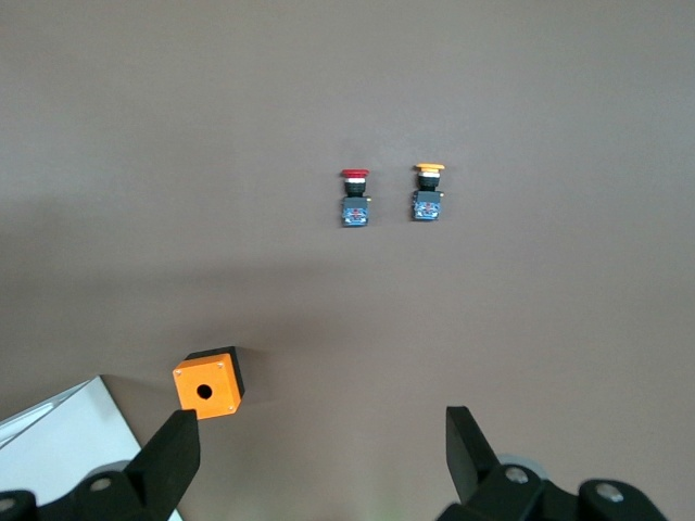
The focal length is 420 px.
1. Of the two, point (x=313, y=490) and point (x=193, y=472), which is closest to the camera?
point (x=193, y=472)
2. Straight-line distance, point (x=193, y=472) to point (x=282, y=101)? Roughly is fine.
523 millimeters
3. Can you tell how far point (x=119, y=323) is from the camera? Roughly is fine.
622 millimeters
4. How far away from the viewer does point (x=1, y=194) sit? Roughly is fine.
591 millimeters
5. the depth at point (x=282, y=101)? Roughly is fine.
578 millimeters
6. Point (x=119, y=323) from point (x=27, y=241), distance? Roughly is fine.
175 millimeters
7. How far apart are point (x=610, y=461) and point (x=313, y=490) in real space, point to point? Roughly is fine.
481 millimeters
